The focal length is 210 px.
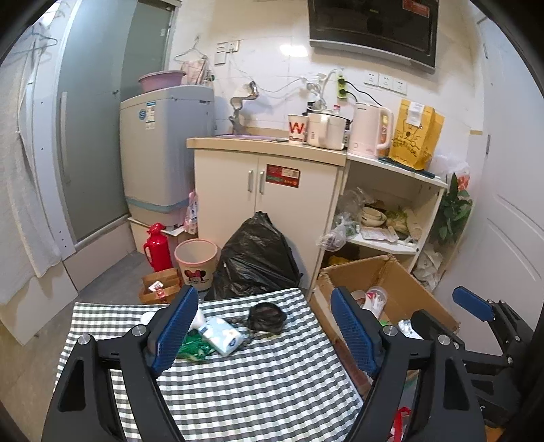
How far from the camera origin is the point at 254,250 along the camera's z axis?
90.4 centimetres

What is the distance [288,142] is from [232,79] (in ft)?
2.40

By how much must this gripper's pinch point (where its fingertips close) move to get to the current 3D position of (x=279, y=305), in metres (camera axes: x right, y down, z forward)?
(0.035, 0.125, 0.319)

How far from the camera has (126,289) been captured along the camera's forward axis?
1047 millimetres

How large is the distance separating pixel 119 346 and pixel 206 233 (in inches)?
44.36

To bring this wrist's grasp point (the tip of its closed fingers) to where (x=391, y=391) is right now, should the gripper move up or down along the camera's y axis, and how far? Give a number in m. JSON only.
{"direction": "down", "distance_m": 0.017}

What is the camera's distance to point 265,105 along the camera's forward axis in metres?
1.10

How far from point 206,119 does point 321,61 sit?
76.5 cm

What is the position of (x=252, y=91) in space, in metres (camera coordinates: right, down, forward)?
(-0.065, -0.777, 0.957)

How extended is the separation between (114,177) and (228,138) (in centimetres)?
82.0

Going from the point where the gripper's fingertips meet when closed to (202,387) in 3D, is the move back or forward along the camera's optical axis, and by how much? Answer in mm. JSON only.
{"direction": "forward", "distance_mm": 138}

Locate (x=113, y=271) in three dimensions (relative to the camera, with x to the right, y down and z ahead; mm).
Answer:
(-1033, 262, 1150)

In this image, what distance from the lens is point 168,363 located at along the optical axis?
0.231 feet

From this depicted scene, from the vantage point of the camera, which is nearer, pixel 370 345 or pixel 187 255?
pixel 370 345

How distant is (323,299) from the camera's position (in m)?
0.40

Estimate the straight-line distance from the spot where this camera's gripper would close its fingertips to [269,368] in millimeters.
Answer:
277

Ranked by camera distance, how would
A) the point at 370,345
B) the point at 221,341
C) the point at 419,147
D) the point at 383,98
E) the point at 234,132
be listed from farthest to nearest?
the point at 234,132
the point at 383,98
the point at 419,147
the point at 221,341
the point at 370,345

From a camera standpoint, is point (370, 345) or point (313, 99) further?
point (313, 99)

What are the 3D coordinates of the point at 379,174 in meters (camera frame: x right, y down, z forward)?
(0.663, -0.337, 1.036)

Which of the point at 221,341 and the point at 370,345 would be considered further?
the point at 221,341

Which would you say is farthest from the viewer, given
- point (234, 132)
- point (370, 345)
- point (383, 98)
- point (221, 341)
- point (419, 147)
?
point (234, 132)

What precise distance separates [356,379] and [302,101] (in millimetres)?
1258

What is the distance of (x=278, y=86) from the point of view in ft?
3.33

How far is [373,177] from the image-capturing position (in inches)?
41.68

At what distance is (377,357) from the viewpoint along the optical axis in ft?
0.21

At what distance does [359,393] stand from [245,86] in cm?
133.4

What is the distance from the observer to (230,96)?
1.14 m
